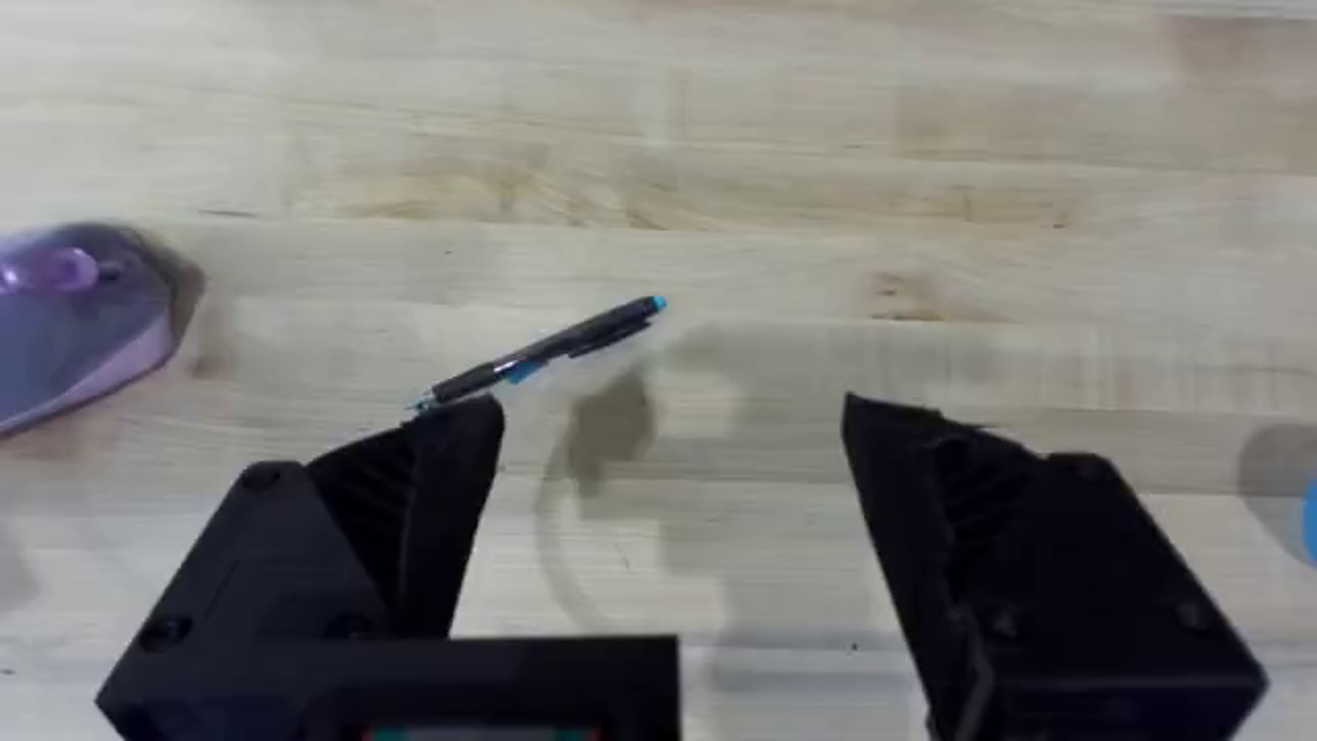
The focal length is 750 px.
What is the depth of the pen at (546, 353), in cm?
40.3
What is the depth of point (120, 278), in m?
0.357
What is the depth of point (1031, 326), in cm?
41.9
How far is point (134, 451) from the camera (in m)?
0.400
